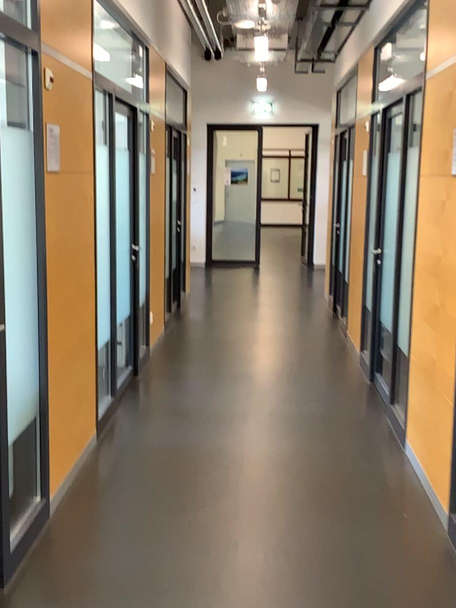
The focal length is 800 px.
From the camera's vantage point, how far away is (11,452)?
3.22 meters

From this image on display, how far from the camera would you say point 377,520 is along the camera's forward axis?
146 inches

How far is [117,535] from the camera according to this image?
3526mm

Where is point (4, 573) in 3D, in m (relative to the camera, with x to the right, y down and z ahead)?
(-0.86, 1.03, 3.08)

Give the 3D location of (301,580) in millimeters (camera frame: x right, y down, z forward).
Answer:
(288, 1076, 3146)

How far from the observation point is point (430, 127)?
392cm

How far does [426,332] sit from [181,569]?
169 centimetres

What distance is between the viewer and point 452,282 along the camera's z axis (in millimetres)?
3484

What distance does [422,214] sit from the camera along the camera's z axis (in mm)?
4017

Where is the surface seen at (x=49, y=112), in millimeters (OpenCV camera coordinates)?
(-804, -860, 3580)

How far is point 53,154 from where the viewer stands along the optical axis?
3639mm

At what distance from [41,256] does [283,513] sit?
1635 mm

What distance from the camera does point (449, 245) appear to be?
3.51m

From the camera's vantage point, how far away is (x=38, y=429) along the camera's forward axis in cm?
362
